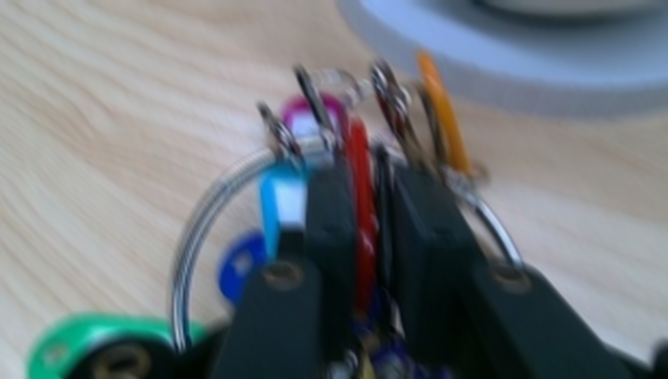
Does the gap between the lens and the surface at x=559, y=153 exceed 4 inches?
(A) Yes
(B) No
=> A
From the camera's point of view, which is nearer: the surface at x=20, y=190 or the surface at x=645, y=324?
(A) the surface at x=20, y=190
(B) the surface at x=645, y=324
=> B
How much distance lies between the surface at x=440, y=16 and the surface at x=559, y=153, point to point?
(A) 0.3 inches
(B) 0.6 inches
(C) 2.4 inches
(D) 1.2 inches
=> C
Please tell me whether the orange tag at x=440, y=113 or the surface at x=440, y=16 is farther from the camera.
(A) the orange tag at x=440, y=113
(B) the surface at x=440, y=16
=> B
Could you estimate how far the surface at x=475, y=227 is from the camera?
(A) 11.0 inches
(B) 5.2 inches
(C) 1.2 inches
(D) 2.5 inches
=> B
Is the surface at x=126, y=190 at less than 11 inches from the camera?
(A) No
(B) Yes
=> B
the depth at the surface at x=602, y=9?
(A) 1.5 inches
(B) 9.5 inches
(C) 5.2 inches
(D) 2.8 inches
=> C
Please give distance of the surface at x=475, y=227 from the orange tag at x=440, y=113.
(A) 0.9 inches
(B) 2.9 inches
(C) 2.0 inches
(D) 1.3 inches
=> D
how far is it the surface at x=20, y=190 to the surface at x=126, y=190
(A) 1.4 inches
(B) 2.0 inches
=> A
